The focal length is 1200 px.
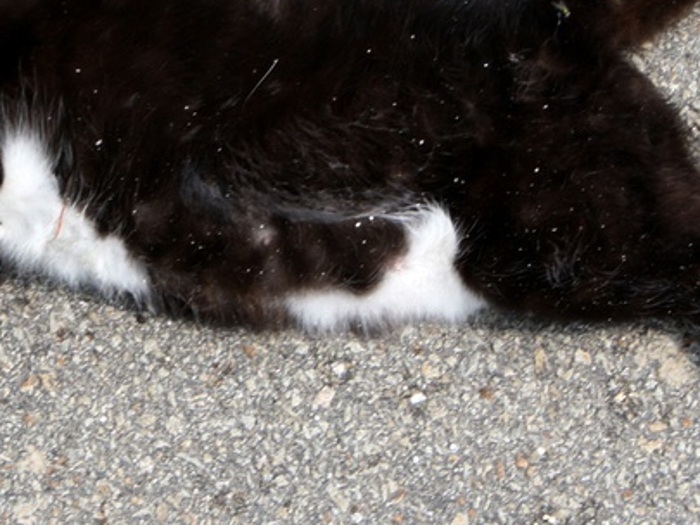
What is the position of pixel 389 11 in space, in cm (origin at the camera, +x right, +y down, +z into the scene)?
(8, -52, 252)

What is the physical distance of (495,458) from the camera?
2.54m

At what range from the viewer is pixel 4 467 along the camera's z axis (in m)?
2.37

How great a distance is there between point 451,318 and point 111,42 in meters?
0.93

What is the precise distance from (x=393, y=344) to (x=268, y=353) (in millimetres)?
264

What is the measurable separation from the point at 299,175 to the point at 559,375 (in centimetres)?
69

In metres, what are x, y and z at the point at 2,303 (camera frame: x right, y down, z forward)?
(-0.73, 0.09, 2.47)

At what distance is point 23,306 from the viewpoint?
8.14ft

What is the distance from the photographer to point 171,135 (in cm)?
244

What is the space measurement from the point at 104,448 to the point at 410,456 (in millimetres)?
625

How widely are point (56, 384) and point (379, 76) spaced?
921 mm

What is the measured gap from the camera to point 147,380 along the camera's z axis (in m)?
2.48

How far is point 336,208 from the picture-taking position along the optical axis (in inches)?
99.3

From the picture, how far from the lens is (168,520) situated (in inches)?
94.6

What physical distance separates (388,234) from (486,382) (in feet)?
1.22

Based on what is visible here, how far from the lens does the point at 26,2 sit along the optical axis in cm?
240

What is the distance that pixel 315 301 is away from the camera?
255 centimetres

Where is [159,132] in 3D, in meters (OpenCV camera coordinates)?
(-0.39, -0.27, 2.44)
